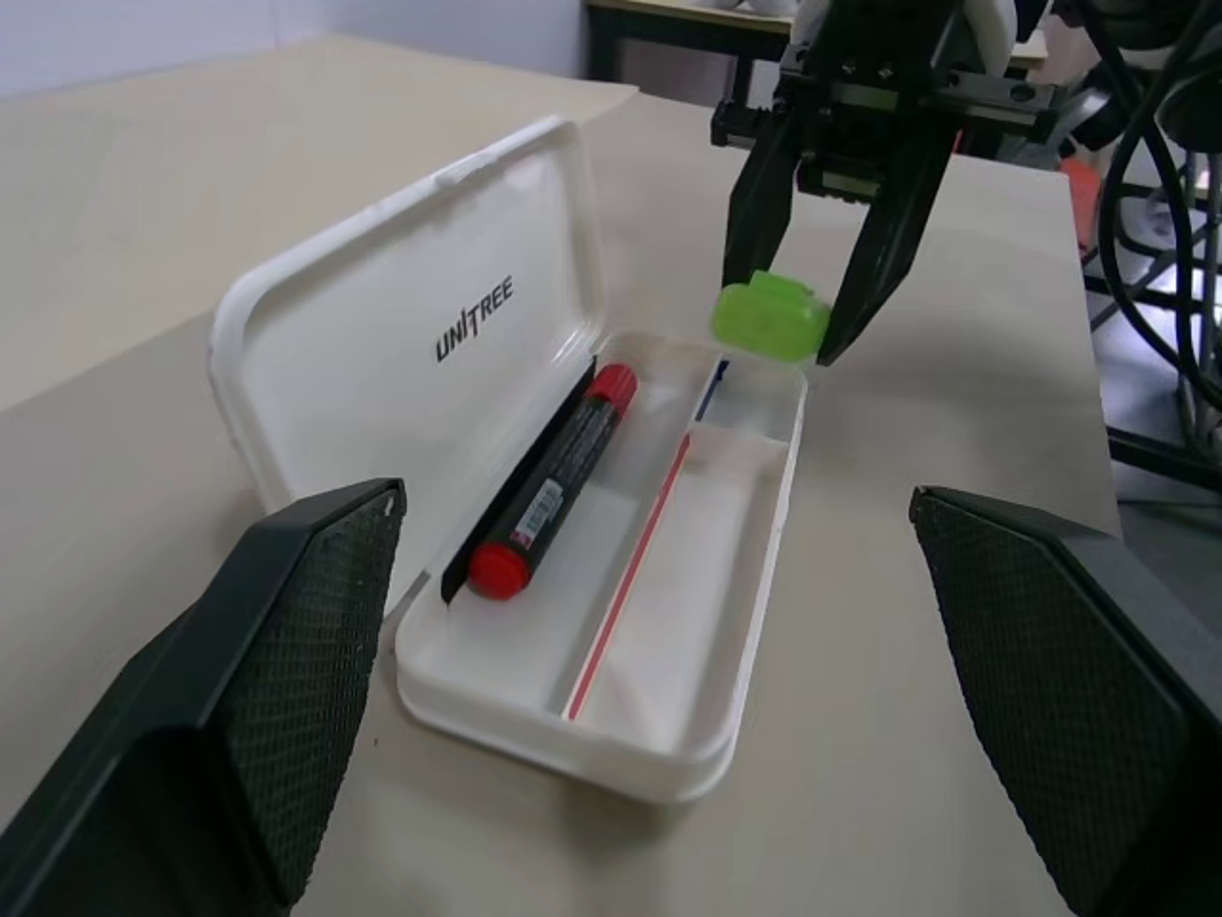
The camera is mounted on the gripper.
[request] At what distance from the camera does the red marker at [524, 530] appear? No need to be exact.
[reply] 22 cm.
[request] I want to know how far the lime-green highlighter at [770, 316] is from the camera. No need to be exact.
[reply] 22 cm.
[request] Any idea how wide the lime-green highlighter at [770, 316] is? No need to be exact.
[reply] 3 cm.
